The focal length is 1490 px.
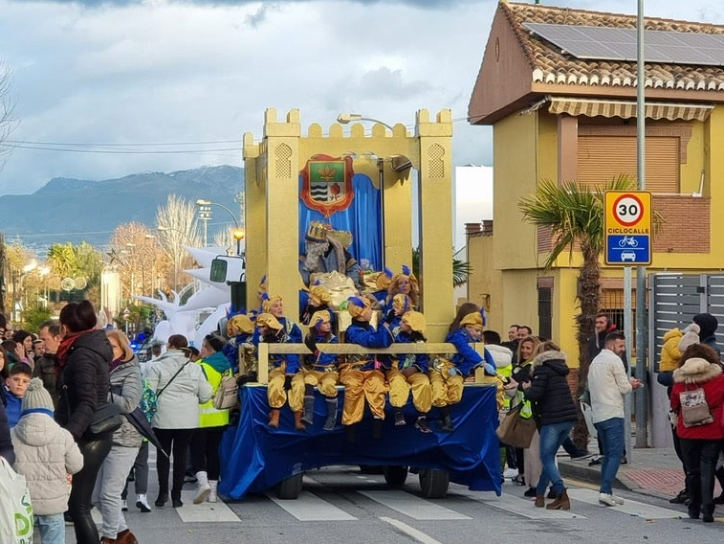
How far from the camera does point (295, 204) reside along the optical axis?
1700 cm

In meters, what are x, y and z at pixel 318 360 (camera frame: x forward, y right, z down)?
(15.22, -0.44, 0.90)

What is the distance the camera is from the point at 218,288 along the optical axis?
29631 millimetres

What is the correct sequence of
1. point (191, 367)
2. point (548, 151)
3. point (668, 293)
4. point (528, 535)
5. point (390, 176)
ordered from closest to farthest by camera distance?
1. point (528, 535)
2. point (191, 367)
3. point (390, 176)
4. point (668, 293)
5. point (548, 151)

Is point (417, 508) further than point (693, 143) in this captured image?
No

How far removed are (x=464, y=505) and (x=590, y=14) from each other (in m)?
25.0

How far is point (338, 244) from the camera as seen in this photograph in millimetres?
17574

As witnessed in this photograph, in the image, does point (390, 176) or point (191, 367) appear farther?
point (390, 176)

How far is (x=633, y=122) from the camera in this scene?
1299 inches

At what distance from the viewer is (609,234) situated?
19.5m

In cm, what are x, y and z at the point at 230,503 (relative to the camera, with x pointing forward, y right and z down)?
(1590, -141, 246)

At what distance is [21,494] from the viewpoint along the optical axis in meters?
7.82

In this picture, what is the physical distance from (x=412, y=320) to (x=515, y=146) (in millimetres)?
20809

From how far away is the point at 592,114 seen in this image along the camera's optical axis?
1276 inches

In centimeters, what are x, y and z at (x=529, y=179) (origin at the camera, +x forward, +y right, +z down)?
(3403, 383, -211)

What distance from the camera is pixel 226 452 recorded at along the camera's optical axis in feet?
52.2

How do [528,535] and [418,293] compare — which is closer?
[528,535]

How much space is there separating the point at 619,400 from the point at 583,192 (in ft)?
26.6

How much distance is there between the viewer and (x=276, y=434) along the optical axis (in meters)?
15.4

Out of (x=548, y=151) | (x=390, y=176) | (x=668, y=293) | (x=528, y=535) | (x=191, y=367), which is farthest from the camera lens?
(x=548, y=151)

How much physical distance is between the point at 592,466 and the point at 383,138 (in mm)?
5356

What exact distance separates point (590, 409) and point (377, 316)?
8.82ft

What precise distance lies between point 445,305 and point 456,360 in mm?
1256
